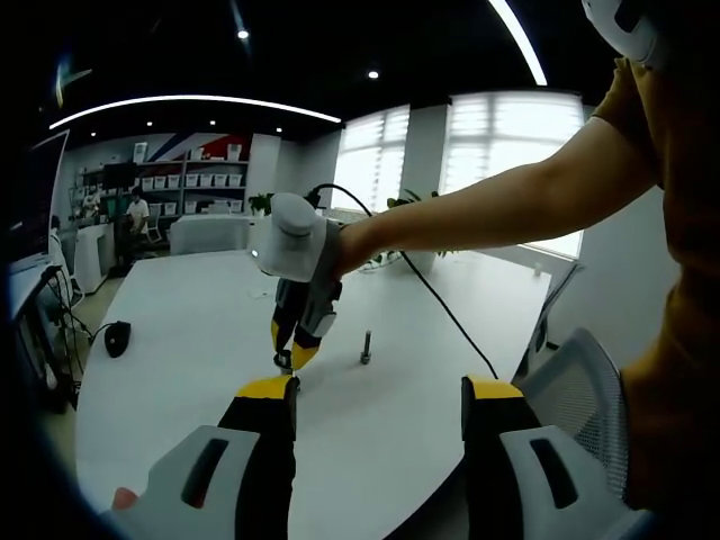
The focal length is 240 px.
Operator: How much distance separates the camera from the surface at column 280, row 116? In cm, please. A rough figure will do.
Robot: 403 cm.
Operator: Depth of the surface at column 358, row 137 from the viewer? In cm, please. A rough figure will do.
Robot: 386 cm.
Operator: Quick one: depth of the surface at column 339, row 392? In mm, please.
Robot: 312 mm.
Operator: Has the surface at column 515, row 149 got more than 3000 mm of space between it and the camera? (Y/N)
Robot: N.
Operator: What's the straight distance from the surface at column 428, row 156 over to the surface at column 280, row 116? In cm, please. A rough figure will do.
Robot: 352 cm.
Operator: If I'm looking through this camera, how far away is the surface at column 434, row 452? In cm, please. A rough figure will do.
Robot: 22 cm.
